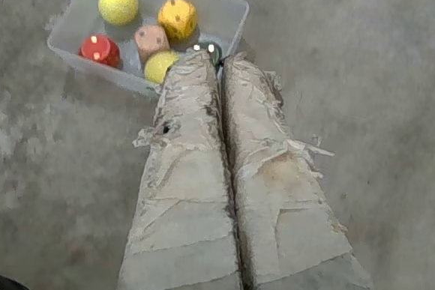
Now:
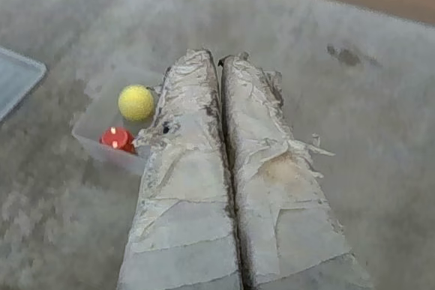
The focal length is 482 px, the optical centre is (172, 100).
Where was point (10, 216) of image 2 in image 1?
out of view
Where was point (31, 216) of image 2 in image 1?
[11, 134]
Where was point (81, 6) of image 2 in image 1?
out of view
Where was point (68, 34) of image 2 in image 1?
out of view
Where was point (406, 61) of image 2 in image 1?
out of view
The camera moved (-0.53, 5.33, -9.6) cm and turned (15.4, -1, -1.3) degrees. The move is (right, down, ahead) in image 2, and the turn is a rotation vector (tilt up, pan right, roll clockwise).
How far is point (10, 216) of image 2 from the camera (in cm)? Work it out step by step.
Same point in image 1: out of view, so can't triangulate
Depth by eye ≈ 83.2 cm
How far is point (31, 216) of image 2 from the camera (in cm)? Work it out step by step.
Same point in image 1: (11, 134)
Lens distortion: small
With the camera's turn undone = (11, 134) rotated by (-15.4, 1, 1.3) degrees = (9, 266)
Shift in y = 266 − 216 = 50 px
Pixels from centre = 266 − 100 = 166 px
Depth = (focal length × move down − pixels from centre × move ahead) / shift = (482 × 5.33 − 166 × (-9.6)) / 50 = (2569.06 − (-1593.6)) / 50 = 4162.66 / 50 = 83.3 cm
